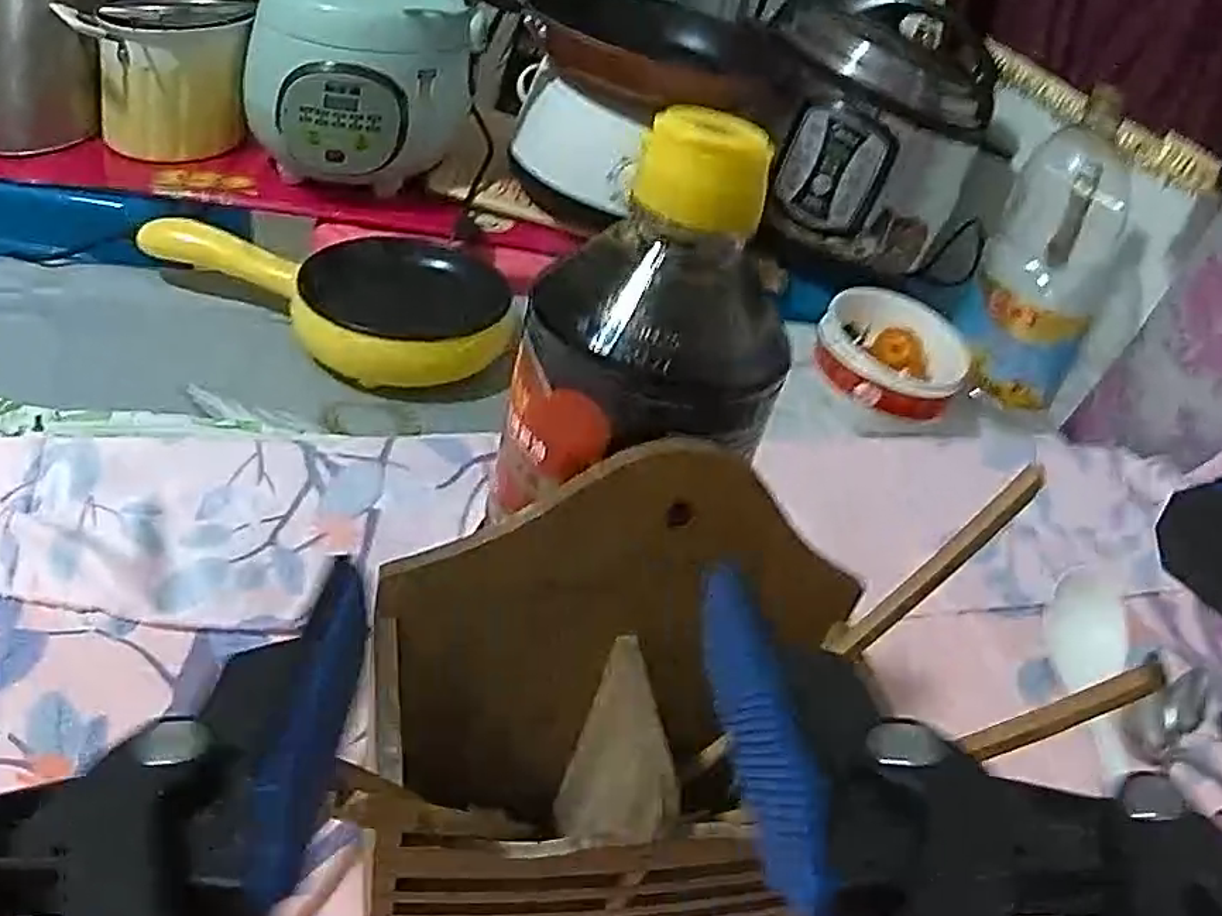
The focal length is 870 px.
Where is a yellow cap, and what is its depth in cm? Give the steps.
Pixel: (706, 165)
Opposite edges: (640, 154), (766, 185)
Apparent size = √((766 − 640)² + (185 − 154)²) = 130 px
True size ≈ 3.3 cm
Depth = focal length × true size / apparent size = 870 × 3.3 / 130 = 22.1 cm
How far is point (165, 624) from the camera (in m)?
0.351
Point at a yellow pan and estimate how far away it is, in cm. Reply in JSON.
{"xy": [384, 312], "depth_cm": 56.0}
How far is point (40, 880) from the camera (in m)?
0.065
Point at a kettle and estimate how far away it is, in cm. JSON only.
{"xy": [31, 76], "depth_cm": 70.8}
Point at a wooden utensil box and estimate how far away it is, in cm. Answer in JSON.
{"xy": [494, 631], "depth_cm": 22.8}
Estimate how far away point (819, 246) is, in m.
0.813
